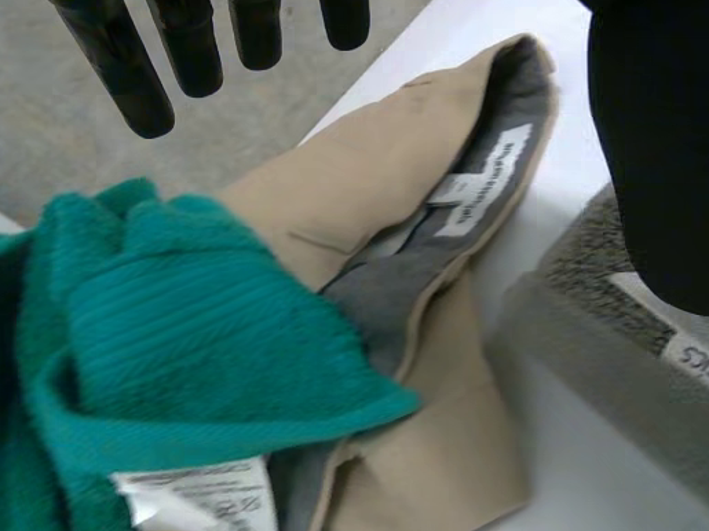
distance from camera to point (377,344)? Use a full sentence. In this image, the depth of point (377,344) is roughly 184 millimetres.
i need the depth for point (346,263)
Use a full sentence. The camera depth at point (346,263) is 225 millimetres.
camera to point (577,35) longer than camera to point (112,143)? No.
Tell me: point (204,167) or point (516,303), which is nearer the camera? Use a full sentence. When point (204,167) and point (516,303) are compared by distance to the camera, the closer is point (516,303).
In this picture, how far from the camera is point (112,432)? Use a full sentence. Relative to the camera, point (112,432) sits at a depth of 149 millimetres.
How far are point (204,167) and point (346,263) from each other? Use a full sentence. Measured point to point, point (204,167) and point (346,263) are 419 millimetres apart.
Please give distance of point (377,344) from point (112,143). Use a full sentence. Point (112,143) lies at a distance from point (377,344) of about 490 millimetres.
